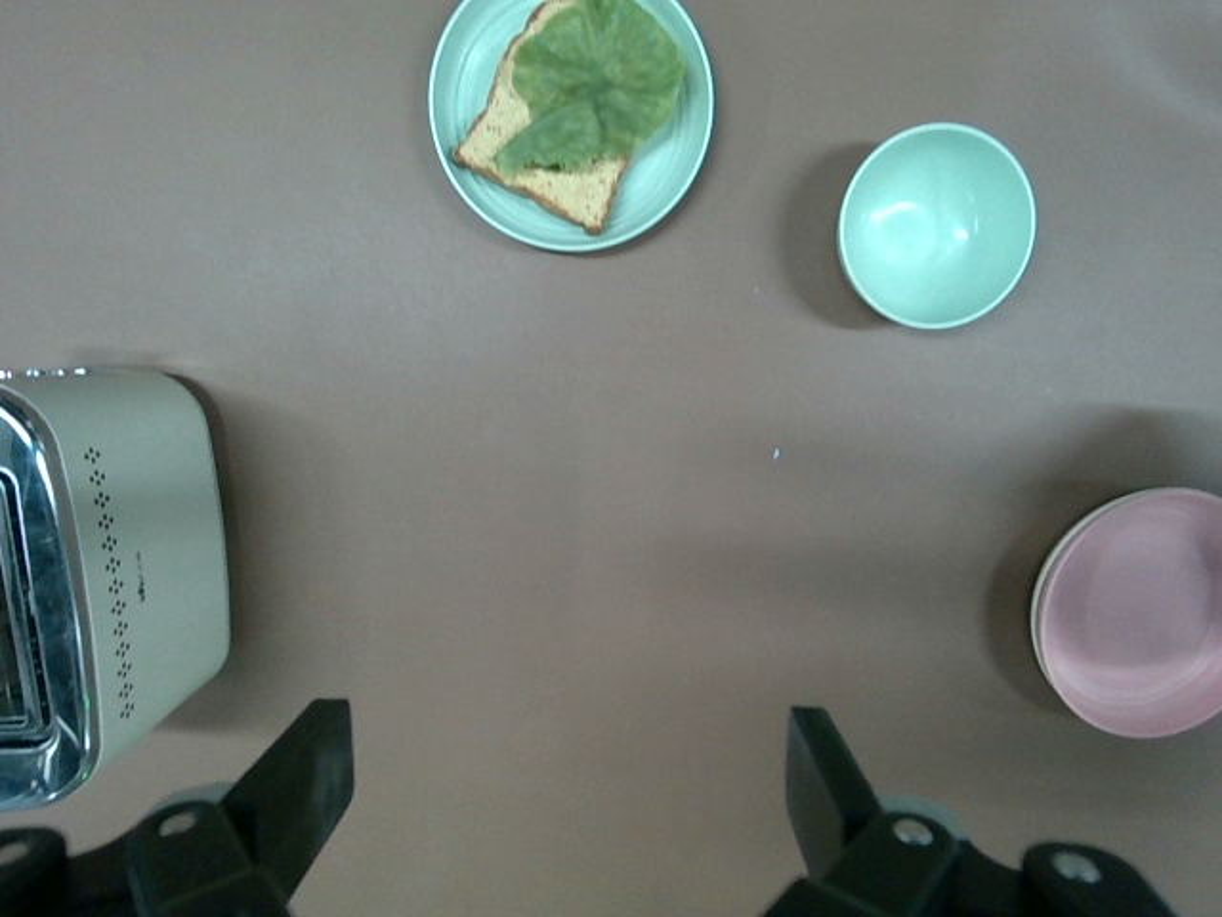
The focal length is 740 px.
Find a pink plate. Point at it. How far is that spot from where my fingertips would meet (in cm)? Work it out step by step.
Where the fingertips would meet: at (570, 746), depth: about 16.4 cm
Pink plate: at (1127, 616), depth: about 57.9 cm
Forward = object depth - fingertip depth = 57.9 - 16.4 = 41.5 cm
Right of the fingertips: about 41.4 cm
Down from the fingertips: about 5.6 cm
Straight-line distance = sqrt(forward^2 + right^2 + down^2) = sqrt(41.5^2 + 41.4^2 + 5.6^2) = 58.9 cm
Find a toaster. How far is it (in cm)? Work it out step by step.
Location: (111, 530)
Edges: (114, 369), (114, 757)
Span in the image = 757 - 369 = 388 px
Physical span: about 25.0 cm
Depth = focal length * physical span / span in the image = 740 * 25.0 / 388 = 47.7 cm
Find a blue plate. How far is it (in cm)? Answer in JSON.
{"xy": [482, 29], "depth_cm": 52.1}
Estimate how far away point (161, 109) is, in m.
0.53
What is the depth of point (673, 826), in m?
0.62
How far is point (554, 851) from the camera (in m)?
0.62
